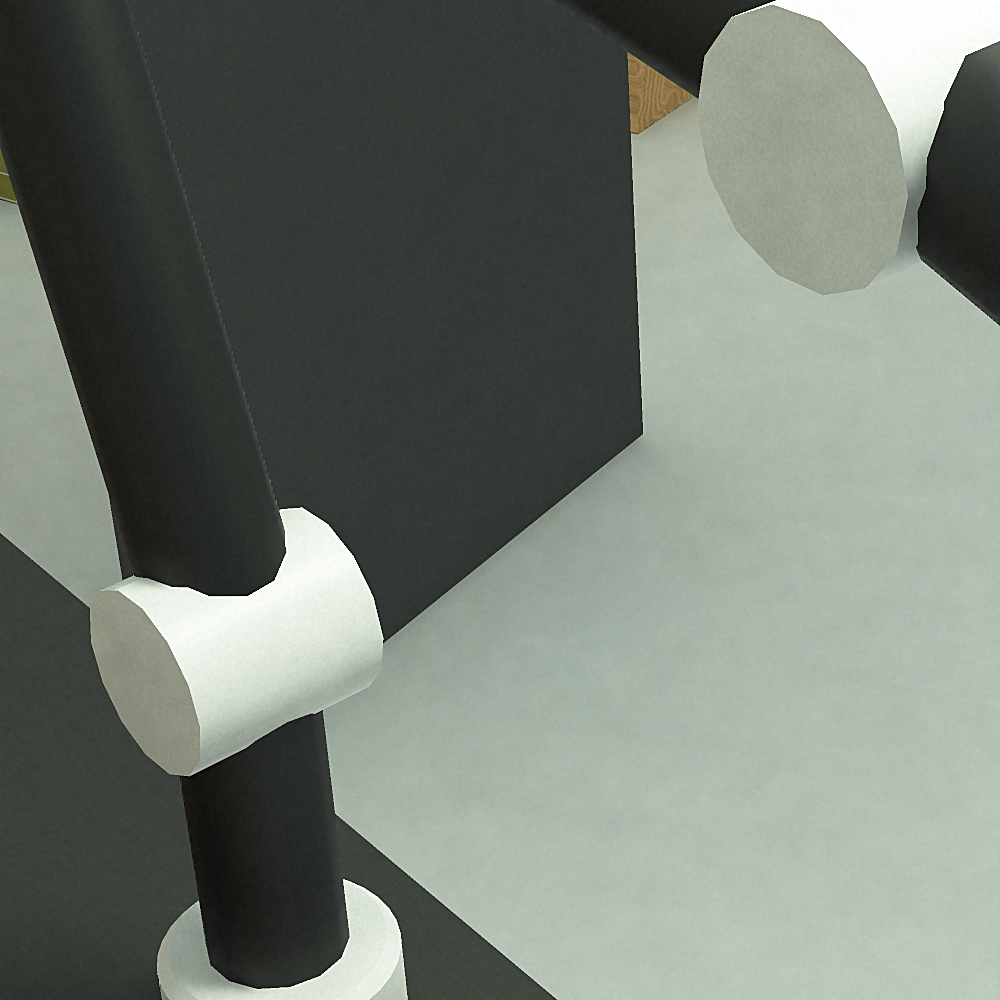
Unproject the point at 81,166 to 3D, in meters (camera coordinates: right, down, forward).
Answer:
(-0.106, -0.085, 0.692)

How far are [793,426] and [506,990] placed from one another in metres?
1.58

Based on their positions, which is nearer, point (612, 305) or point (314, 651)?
point (314, 651)

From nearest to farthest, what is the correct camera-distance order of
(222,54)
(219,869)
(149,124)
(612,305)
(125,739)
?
1. (149,124)
2. (219,869)
3. (125,739)
4. (222,54)
5. (612,305)

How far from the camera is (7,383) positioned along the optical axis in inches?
100.14

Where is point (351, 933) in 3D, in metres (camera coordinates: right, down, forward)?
(-0.044, 0.129, 0.809)

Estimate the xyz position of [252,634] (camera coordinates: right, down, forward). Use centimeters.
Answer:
(-6.6, 3.6, 72.5)

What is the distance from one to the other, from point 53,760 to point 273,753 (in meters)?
0.22

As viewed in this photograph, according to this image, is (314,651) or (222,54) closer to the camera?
(314,651)

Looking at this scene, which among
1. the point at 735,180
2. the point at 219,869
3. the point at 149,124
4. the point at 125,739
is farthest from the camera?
the point at 125,739

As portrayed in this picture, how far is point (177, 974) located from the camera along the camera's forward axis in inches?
31.44

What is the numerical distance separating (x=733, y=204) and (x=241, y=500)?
9.43 inches

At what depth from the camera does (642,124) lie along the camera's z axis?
2.93m

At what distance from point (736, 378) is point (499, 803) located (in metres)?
0.64

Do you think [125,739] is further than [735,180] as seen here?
Yes

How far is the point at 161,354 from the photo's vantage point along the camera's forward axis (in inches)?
27.87

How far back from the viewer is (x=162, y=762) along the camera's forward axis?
748 millimetres

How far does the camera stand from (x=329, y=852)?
2.561 feet

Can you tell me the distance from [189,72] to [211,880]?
42.08 inches

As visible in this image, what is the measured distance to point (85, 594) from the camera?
222.5cm

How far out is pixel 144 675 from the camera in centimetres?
73.5

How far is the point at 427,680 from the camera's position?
209.0 centimetres

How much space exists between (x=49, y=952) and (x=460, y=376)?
4.212 ft
